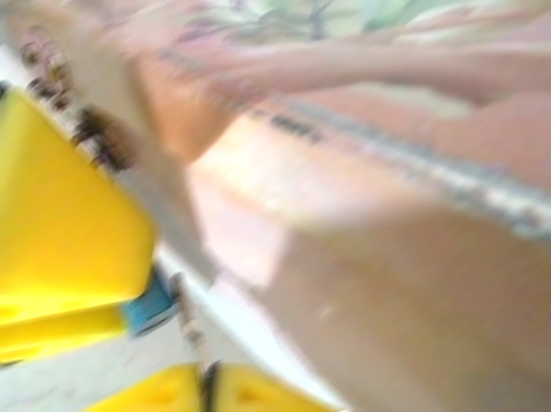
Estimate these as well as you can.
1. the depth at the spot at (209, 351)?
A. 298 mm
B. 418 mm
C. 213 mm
C
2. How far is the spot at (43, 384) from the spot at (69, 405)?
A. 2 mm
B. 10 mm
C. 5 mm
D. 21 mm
D
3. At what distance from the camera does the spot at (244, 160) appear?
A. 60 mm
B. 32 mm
A
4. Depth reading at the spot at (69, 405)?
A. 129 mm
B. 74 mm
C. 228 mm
C
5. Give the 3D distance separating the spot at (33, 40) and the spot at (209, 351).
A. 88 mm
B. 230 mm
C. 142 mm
C
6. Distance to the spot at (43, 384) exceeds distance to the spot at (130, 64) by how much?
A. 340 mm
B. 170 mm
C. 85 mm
B
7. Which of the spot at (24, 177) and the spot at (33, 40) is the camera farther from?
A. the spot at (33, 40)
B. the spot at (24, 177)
A
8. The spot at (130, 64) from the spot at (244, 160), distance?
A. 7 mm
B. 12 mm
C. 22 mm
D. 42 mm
C
